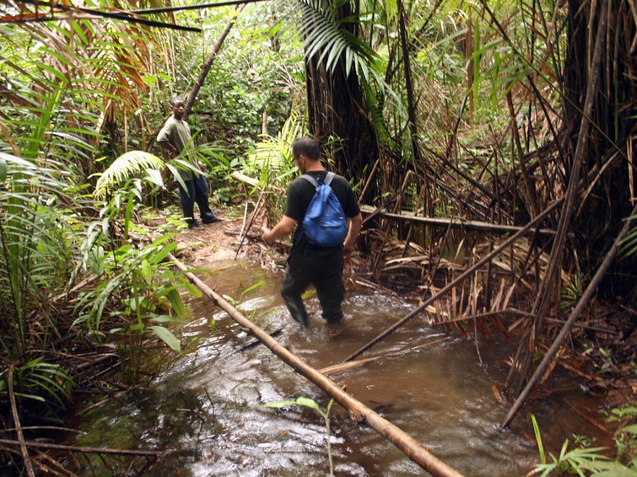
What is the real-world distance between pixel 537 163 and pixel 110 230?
345 centimetres

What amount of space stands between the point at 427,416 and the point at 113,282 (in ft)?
7.01

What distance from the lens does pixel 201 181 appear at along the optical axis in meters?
7.68

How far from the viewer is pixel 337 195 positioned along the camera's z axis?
3.75 metres

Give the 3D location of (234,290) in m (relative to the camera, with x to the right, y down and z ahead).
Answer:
(-0.96, 0.60, 5.41)

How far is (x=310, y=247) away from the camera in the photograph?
3814 mm

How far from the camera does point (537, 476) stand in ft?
7.39

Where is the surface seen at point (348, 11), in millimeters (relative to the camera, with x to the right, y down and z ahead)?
(301, -2330, 4858)

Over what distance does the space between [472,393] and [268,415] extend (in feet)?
4.19

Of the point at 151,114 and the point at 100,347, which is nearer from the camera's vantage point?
the point at 100,347

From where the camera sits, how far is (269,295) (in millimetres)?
5178

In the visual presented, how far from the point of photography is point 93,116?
3.09m

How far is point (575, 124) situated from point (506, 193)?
85cm

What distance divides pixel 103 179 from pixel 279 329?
2.06 meters

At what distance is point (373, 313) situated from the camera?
4.44 metres

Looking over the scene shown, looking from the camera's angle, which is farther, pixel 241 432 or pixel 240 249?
pixel 240 249

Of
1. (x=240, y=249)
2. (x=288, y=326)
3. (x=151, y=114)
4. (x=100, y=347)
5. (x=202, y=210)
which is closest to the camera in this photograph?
(x=100, y=347)

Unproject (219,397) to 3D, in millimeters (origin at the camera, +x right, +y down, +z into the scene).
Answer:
(-663, 1067, 3156)

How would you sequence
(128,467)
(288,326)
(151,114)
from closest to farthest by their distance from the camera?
(128,467)
(288,326)
(151,114)

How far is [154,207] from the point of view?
833 cm

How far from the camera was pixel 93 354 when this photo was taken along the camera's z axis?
317 cm

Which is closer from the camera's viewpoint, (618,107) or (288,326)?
(618,107)

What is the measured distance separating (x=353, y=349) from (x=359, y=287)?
49.7 inches
